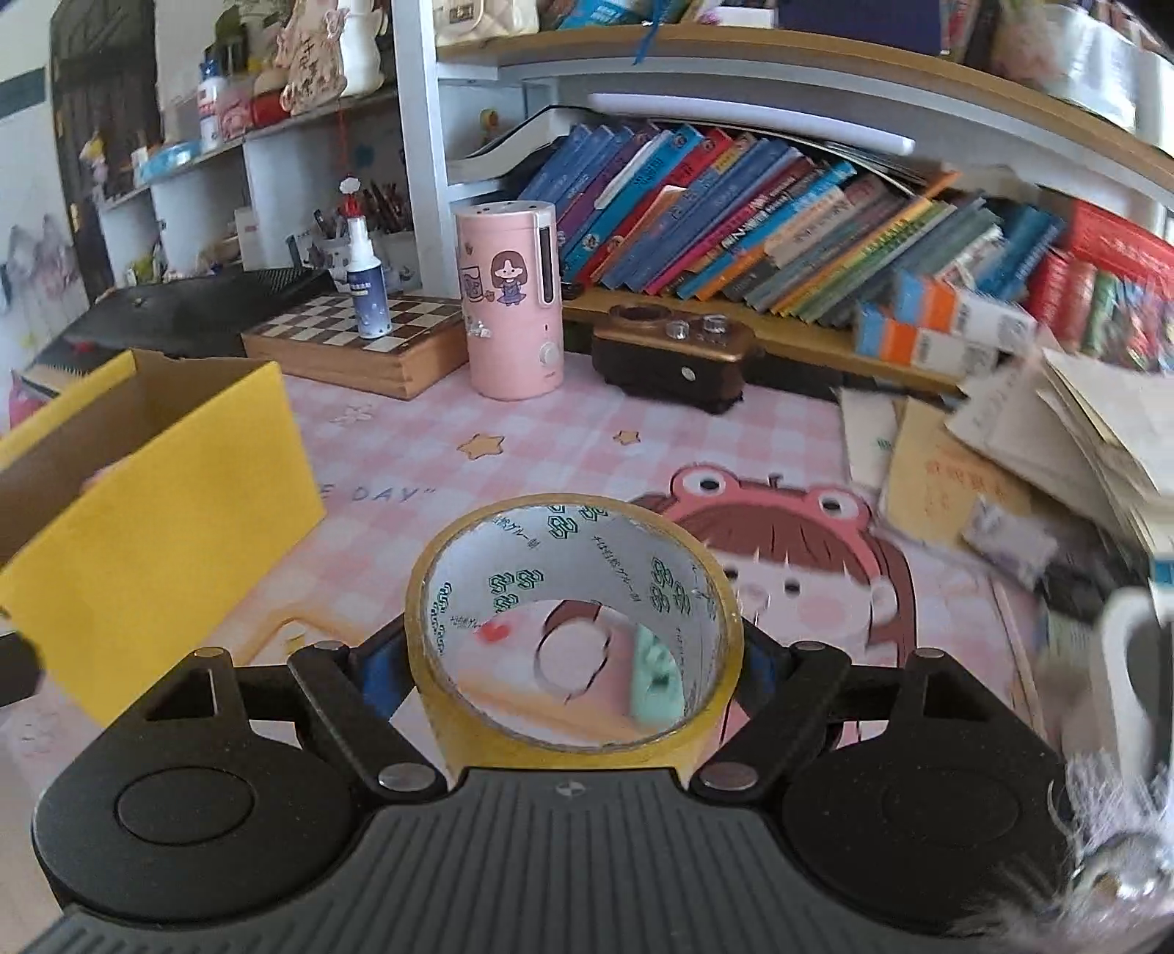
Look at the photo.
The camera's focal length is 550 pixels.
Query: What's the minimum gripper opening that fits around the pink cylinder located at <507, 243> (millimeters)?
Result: 81 millimeters
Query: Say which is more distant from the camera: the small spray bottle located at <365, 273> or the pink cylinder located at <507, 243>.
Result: the small spray bottle
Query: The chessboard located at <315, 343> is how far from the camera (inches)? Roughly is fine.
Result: 19 inches
